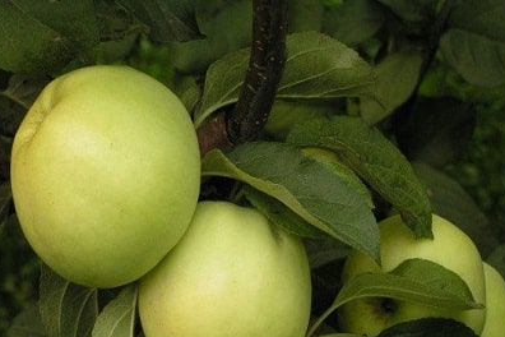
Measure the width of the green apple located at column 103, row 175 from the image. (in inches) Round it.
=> 3 inches
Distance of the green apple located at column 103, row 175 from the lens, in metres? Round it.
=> 0.66 metres
